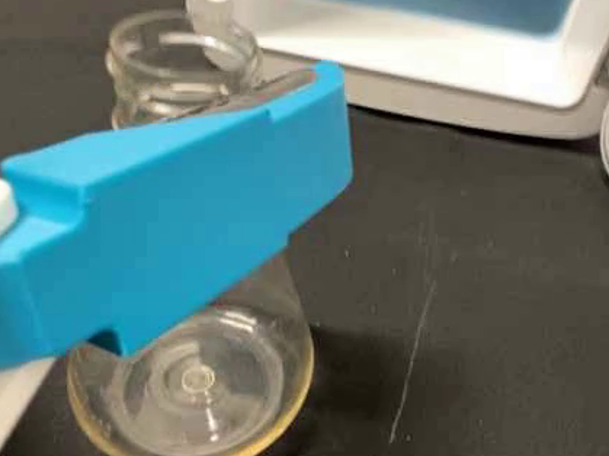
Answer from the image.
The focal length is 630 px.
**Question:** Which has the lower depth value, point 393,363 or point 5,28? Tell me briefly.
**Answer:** Point 393,363 is closer to the camera.

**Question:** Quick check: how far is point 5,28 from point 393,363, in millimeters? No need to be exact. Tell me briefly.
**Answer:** About 304 millimeters.

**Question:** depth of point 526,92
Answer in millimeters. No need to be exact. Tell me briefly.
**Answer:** Its depth is about 371 millimeters.

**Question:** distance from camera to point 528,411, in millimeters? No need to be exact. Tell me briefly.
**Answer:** I'd say 226 millimeters.

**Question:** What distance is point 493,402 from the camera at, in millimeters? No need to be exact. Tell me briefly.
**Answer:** 227 millimeters from the camera.

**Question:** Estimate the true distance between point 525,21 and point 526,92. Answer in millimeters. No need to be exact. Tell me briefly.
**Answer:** Looks like 105 millimeters.

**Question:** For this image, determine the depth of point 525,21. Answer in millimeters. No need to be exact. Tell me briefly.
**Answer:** Roughly 445 millimeters from the viewpoint.

